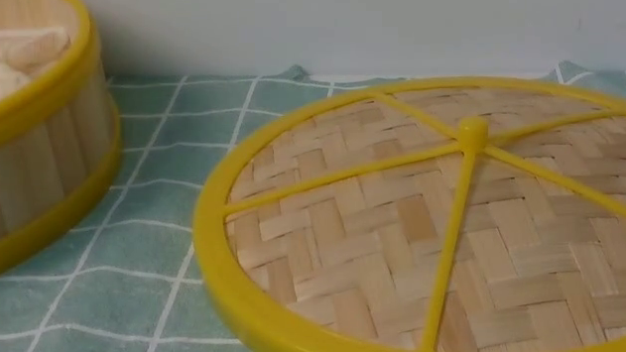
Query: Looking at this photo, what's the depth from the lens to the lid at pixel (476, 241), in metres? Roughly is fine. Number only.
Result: 0.35
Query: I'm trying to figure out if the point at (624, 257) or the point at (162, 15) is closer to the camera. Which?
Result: point at (624, 257)
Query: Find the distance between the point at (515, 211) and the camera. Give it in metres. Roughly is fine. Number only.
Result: 0.37
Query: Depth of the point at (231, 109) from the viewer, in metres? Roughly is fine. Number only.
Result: 0.51
